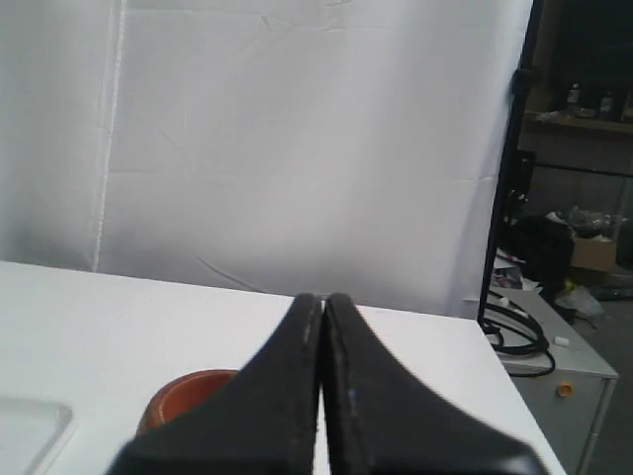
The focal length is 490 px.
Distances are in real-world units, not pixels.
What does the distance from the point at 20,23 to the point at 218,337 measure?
1.781ft

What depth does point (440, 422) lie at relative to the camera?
0.06 m

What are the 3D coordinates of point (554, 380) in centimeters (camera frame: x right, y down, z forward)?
(49.0, 33.6, 101.0)

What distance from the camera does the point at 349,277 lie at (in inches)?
32.28

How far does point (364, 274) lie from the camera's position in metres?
0.82

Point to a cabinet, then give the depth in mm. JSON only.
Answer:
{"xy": [556, 352], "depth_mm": 1071}

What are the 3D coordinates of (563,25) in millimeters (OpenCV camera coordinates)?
(1634, -1265, 3246)

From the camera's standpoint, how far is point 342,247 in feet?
2.65

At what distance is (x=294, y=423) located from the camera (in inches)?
2.43

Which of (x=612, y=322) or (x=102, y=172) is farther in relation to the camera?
(x=612, y=322)

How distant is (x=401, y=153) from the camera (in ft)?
2.50

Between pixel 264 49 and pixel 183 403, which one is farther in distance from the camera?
pixel 264 49

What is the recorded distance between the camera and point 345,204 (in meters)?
0.79

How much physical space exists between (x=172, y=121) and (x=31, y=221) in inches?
11.53

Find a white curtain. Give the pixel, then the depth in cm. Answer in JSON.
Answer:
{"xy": [297, 148], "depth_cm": 77.4}

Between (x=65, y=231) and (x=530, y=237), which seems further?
(x=530, y=237)

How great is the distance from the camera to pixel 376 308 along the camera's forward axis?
2.548ft

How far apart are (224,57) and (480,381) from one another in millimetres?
577

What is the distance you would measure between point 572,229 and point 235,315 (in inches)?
123.89
